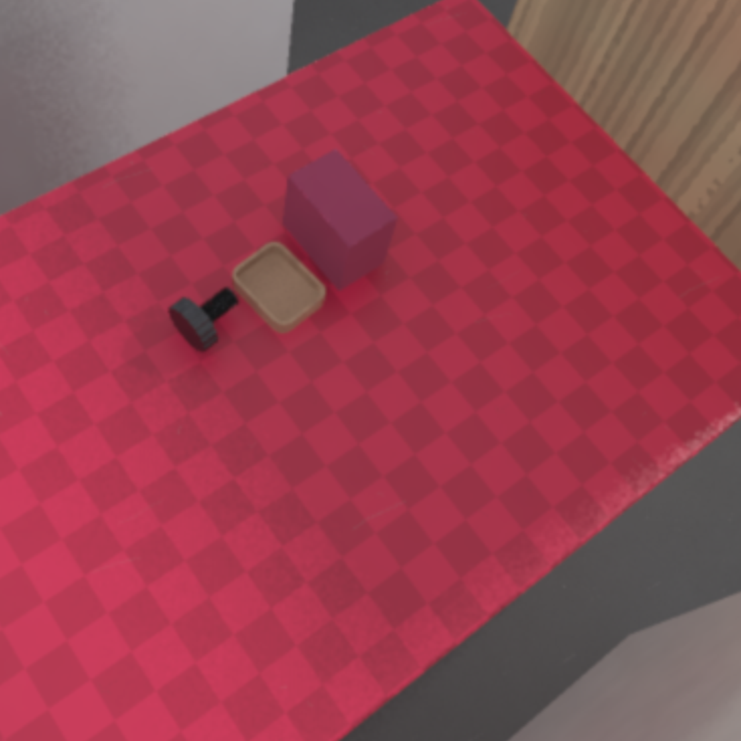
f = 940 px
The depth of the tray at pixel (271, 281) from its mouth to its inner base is 0.5 inches.
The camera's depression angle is 65 deg.
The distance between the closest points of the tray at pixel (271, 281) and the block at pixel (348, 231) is 0.6 inches.
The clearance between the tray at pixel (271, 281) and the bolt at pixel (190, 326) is 0.5 inches.
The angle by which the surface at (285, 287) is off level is 0 deg.
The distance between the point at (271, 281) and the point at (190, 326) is 4.0 inches.
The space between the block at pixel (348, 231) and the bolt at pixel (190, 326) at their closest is 3.4 inches.
